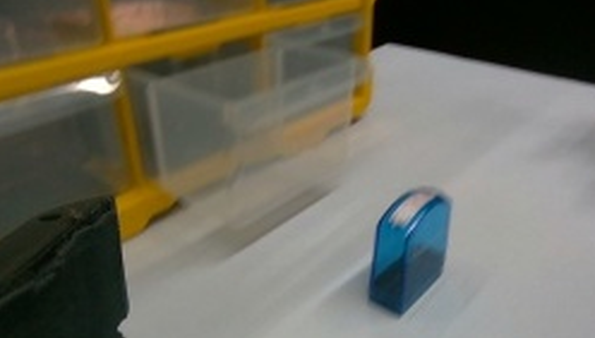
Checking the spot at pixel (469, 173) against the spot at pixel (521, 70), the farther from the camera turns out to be the spot at pixel (521, 70).
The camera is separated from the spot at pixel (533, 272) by 12.1 in.
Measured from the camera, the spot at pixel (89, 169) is 12.9 in away.
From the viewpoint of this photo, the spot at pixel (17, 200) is 11.7 in away.
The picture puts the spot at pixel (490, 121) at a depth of 20.4 in.
